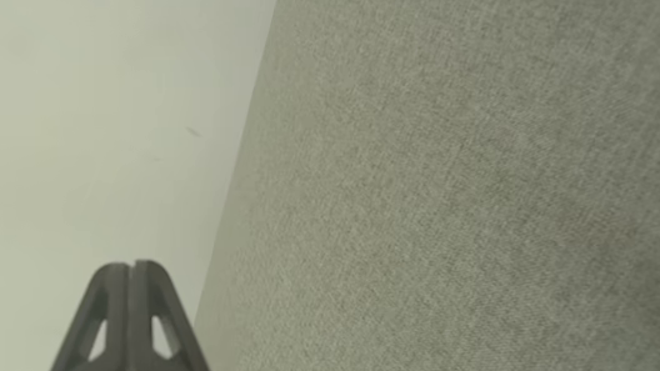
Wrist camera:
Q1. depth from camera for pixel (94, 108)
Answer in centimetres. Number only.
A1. 56

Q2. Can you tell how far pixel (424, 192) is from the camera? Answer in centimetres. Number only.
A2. 24

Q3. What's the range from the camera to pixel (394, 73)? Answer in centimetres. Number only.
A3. 28

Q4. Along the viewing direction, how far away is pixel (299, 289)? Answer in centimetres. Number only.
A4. 33

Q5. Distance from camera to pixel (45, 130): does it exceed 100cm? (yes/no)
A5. no

